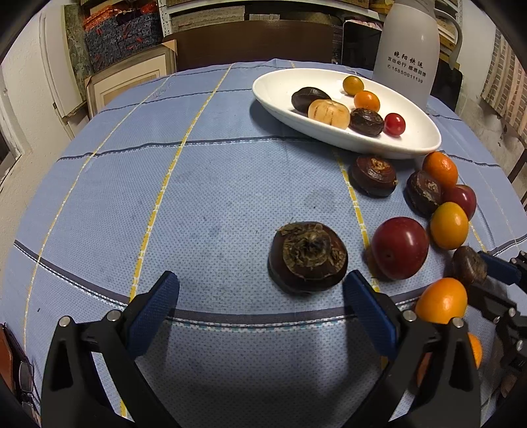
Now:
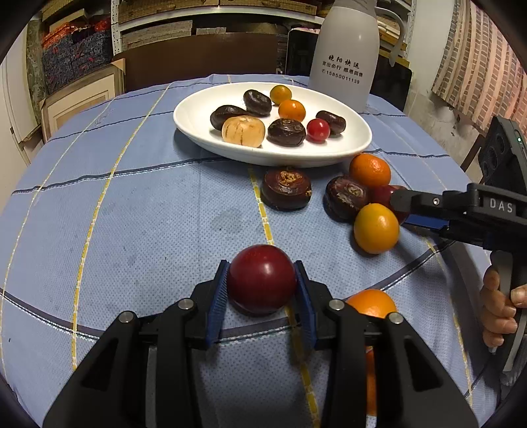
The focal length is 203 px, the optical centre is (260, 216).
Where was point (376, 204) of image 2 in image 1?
[453, 204]
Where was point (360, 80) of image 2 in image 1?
[423, 80]
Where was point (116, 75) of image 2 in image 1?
[168, 55]
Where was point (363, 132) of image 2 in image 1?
[433, 132]
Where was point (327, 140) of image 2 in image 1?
[401, 135]
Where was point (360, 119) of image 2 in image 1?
[428, 119]
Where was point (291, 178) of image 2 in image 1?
[380, 166]
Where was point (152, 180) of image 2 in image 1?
[233, 152]
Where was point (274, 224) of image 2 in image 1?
[364, 209]
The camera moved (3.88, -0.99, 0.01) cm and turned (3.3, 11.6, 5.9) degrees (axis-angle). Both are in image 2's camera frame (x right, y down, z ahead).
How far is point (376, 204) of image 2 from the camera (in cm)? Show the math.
Same point in image 1: (453, 204)
Lens distortion: too large to triangulate
Depth by eye ≈ 13.7 cm
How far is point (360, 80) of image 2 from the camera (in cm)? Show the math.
Same point in image 1: (423, 80)
Lens distortion: too large to triangulate
Depth by eye ≈ 29.7 cm
